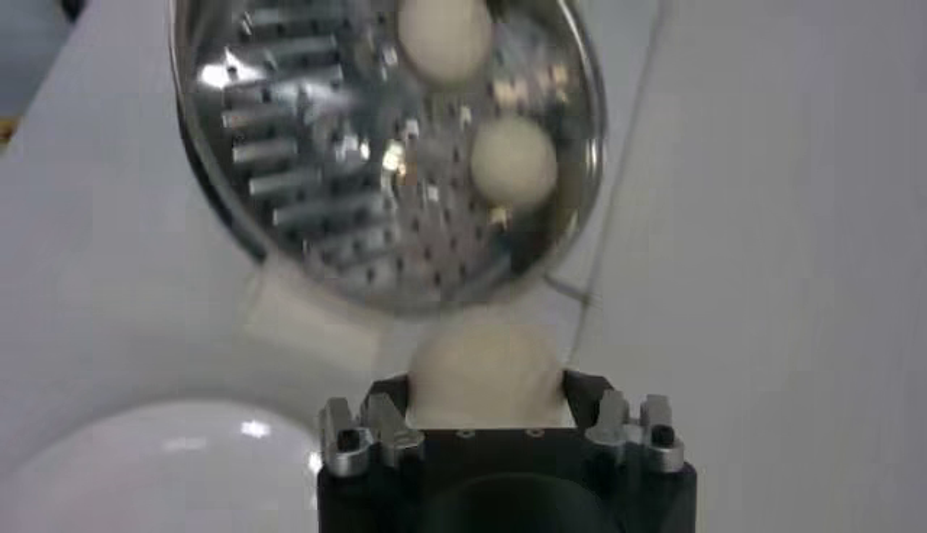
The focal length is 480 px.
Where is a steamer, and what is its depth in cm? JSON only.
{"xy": [312, 160], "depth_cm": 35.0}
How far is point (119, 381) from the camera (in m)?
0.40
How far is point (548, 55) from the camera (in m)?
0.41
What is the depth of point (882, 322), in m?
0.37
